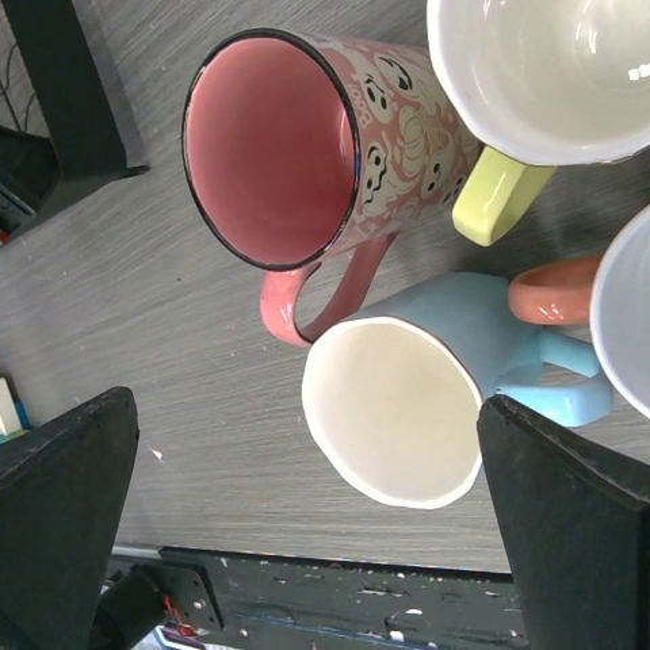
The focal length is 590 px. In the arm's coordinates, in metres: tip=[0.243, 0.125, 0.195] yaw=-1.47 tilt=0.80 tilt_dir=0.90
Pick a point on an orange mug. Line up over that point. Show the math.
Orange mug: pixel (550, 290)
Spot straight below the gripper: (444, 319)
Gap right in the picture ≈ 0.029 m
Gap up in the picture ≈ 0.010 m
Picture right, in the arm's axes = (cos(yaw), sin(yaw)) = (cos(-1.47), sin(-1.47)) = (0.101, -0.995)
Picture up, in the arm's axes = (-sin(yaw), cos(yaw)) = (0.995, 0.101)
Move = gap right × picture right + gap up × picture up = 0.029 × (0.101, -0.995) + 0.010 × (0.995, 0.101) = (0.013, -0.028) m
Target = tip + move = (0.243, 0.125) + (0.013, -0.028) = (0.256, 0.097) m
Length of the move = √(0.013² + (-0.028)²) = 0.031 m
Lined up to begin with (within 0.02 m)? 0.031 ≥ 0.02, so no
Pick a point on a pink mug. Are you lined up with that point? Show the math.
Pink mug: pixel (331, 149)
Spot straight below the gripper: (444, 319)
Gap right in the picture ≈ -0.099 m
Gap up in the picture ≈ 0.053 m
Picture right, in the arm's axes = (cos(yaw), sin(yaw)) = (cos(-1.47), sin(-1.47)) = (0.101, -0.995)
Picture up, in the arm's axes = (-sin(yaw), cos(yaw)) = (0.995, 0.101)
Move = gap right × picture right + gap up × picture up = -0.099 × (0.101, -0.995) + 0.053 × (0.995, 0.101) = (0.043, 0.104) m
Target = tip + move = (0.243, 0.125) + (0.043, 0.104) = (0.286, 0.229) m
Length of the move = √(0.043² + 0.104²) = 0.113 m
Lined up (within 0.02 m)? 0.113 ≥ 0.02, so no
